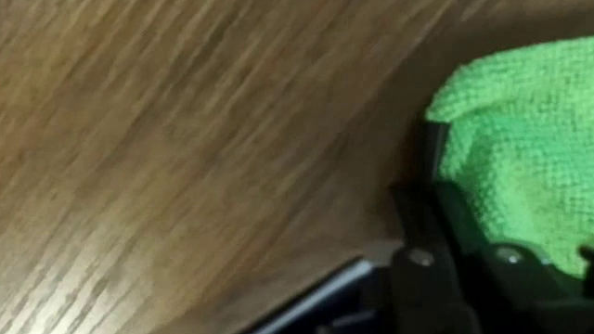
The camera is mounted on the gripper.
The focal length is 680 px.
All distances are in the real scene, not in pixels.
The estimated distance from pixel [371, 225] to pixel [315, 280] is 6 cm.
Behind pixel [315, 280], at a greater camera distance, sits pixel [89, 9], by 3 cm.
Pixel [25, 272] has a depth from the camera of 18 cm.
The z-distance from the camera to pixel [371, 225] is 18 cm.
